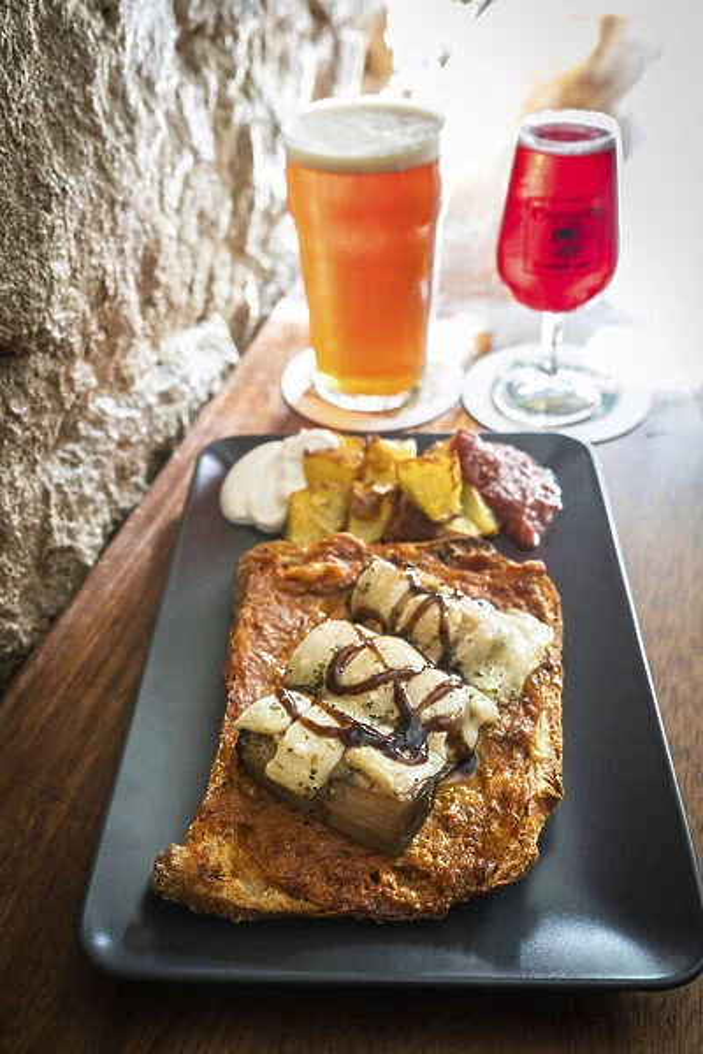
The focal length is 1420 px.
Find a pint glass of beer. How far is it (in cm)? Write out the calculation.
Location: (364, 241)
Endpoints: (361, 97), (371, 410)
Size in pixels = sqrt((371 - 361)^2 + (410 - 97)^2) = 313 px
Physical size ≈ 15.1 cm
Depth = focal length * physical size / size in pixels = 1420 * 15.1 / 313 = 68.5 cm
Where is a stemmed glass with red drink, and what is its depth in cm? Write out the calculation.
Location: (559, 252)
Endpoints: (542, 424), (570, 111)
Size in pixels = sqrt((570 - 542)^2 + (424 - 111)^2) = 314 px
Physical size ≈ 14.9 cm
Depth = focal length * physical size / size in pixels = 1420 * 14.9 / 314 = 67.4 cm
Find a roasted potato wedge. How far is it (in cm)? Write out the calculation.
Location: (433, 483)
Endpoints: (417, 457), (452, 517)
Size in pixels = sqrt((452 - 417)^2 + (517 - 457)^2) = 69 px
Physical size ≈ 3.0 cm
Depth = focal length * physical size / size in pixels = 1420 * 3.0 / 69 = 61.7 cm
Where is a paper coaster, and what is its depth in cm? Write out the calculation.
Location: (593, 431)
Endpoints: (464, 382), (645, 413)
Size in pixels = sqrt((645 - 464)^2 + (413 - 382)^2) = 184 px
Physical size ≈ 9.4 cm
Depth = focal length * physical size / size in pixels = 1420 * 9.4 / 184 = 72.5 cm
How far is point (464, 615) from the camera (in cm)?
54.5
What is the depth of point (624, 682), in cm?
55.1
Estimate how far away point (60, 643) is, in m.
0.600
